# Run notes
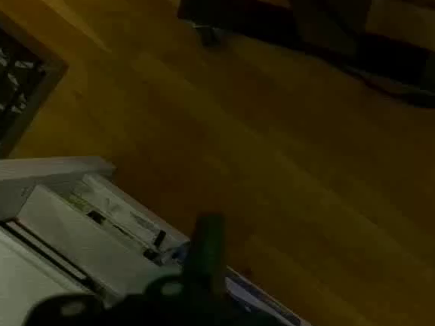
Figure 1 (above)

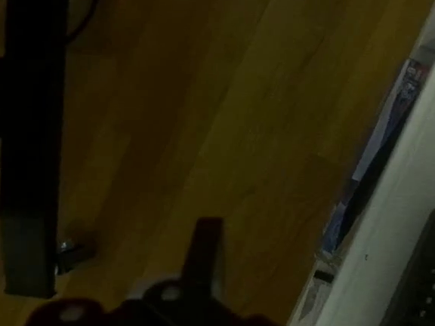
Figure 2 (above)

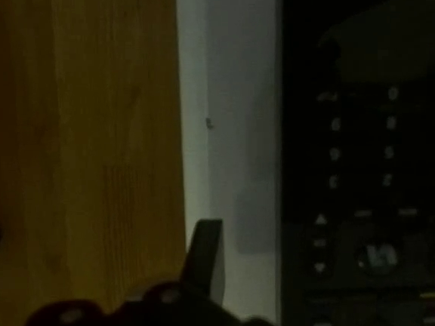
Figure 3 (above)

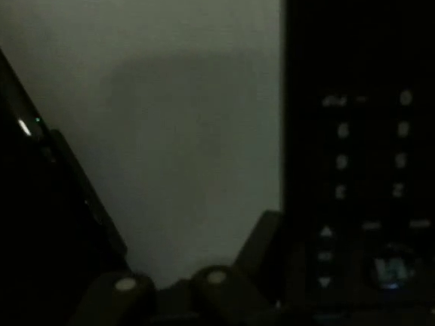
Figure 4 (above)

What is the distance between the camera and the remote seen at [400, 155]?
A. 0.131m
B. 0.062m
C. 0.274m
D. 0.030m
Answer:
A
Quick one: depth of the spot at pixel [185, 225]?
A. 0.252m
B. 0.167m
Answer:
A
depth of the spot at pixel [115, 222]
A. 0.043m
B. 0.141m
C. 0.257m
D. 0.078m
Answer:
C
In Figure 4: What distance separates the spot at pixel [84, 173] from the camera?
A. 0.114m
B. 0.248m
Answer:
B
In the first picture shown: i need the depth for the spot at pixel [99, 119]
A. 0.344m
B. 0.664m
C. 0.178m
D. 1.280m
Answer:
D
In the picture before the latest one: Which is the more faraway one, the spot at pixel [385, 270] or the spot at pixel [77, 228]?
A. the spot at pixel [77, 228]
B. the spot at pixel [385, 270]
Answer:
A
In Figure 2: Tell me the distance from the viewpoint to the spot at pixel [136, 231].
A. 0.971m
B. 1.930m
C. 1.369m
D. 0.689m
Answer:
A
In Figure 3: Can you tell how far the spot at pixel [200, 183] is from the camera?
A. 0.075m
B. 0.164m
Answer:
B
